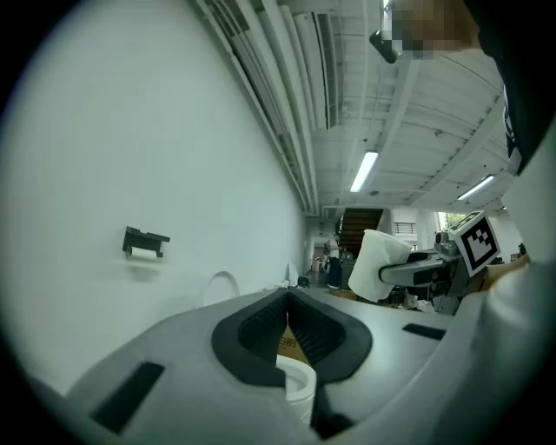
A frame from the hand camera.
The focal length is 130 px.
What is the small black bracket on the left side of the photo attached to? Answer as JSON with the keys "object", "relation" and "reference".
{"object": "black bracket", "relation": "on", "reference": "wall"}
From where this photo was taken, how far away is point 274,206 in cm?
193.6 centimetres
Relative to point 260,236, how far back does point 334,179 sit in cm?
137.7 centimetres
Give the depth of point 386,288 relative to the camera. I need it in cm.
17.0 centimetres
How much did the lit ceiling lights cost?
Can't tell from the photo
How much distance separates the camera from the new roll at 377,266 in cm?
17.2 centimetres
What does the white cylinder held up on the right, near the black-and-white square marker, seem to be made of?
Paper
